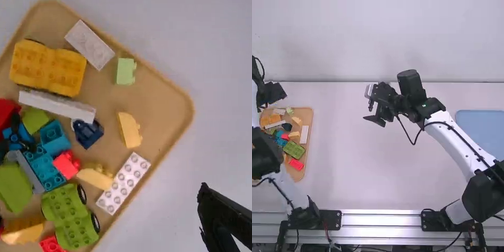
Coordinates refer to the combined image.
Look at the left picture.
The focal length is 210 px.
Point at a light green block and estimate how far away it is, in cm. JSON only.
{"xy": [126, 71], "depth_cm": 26.8}
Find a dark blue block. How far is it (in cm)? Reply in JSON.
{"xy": [87, 133], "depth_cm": 27.2}
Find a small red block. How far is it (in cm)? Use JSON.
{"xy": [66, 163], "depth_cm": 28.0}
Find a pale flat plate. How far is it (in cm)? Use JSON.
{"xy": [90, 44], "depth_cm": 27.9}
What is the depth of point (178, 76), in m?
0.30
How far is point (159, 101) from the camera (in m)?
0.30
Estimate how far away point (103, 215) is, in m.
0.32
